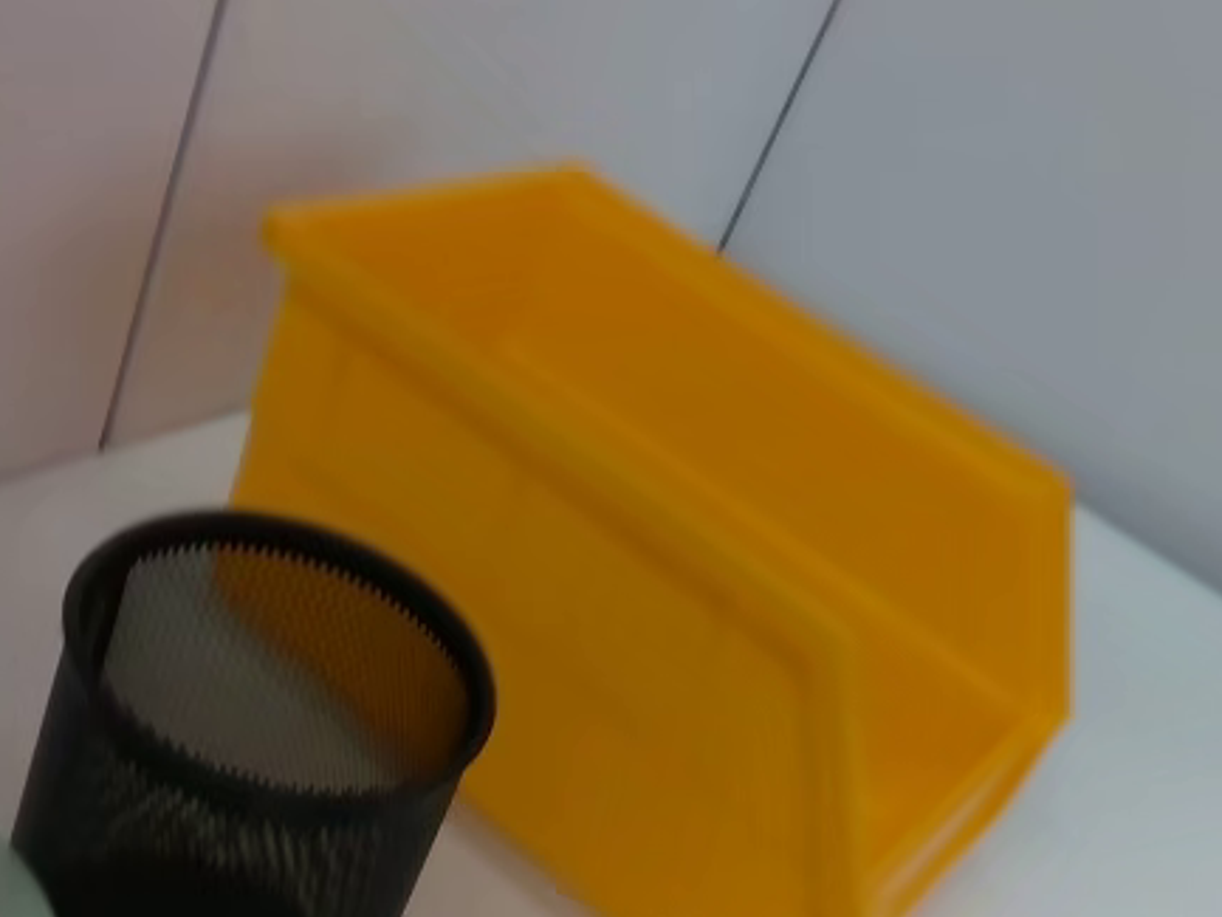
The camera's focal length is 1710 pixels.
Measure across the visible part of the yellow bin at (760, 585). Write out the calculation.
Real span: about 16.4 cm
Opposite edges: (465, 782), (775, 297)
Apparent span = sqrt((775 - 465)^2 + (782 - 297)^2) = 576 px
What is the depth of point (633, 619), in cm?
40.0
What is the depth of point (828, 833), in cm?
38.2
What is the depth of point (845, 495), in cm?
49.6
